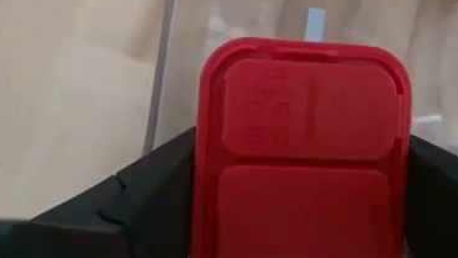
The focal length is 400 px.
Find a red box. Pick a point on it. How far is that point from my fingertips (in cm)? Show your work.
Where the fingertips would meet: at (305, 142), depth ≈ 10.9 cm
Red box: at (306, 103), depth ≈ 8.8 cm
Ahead = object depth − fingertip depth = 8.8 − 10.9 = -2.1 cm
Right of the fingertips ≈ -0.2 cm
Down from the fingertips ≈ -1.2 cm
Distance = √(ahead² + right² + down²) = √((-2.1)² + (-0.2)² + (-1.2)²) = 2.4 cm
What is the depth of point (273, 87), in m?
0.09
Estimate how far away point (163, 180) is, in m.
0.07
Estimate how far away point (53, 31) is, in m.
0.19
